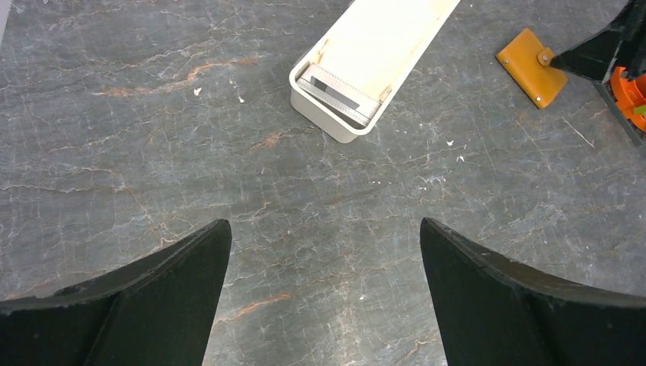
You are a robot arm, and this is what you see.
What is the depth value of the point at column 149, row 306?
8 centimetres

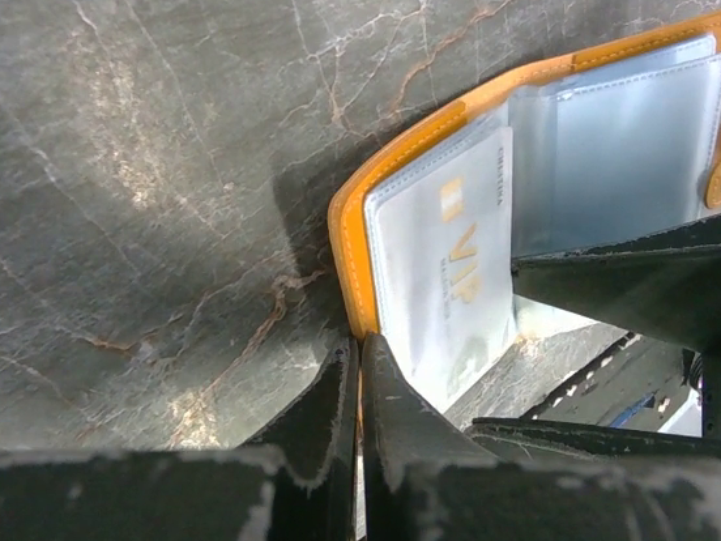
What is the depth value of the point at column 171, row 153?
11 centimetres

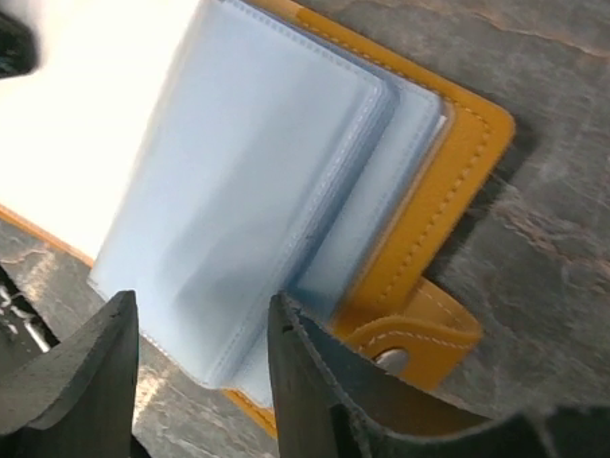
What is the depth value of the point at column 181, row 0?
15 centimetres

